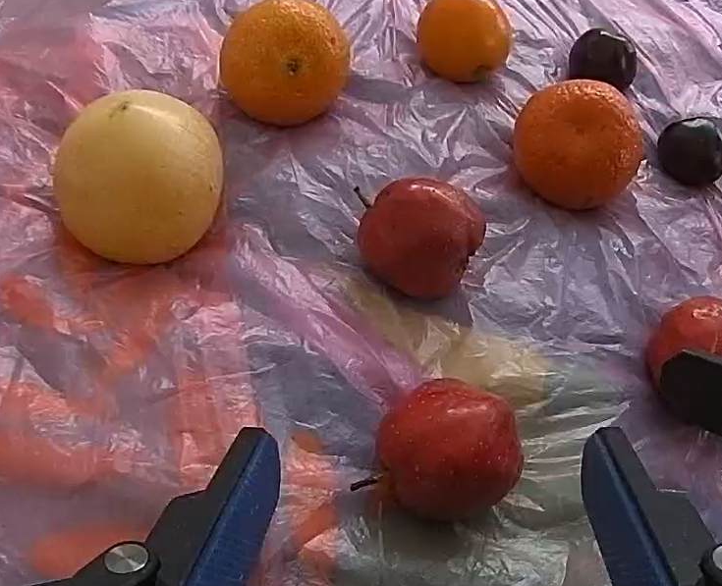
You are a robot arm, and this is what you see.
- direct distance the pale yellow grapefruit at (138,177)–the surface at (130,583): 4 inches
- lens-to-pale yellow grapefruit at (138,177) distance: 6 inches
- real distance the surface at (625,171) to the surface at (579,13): 5 inches
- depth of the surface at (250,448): 4 inches
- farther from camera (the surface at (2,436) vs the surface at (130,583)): the surface at (2,436)
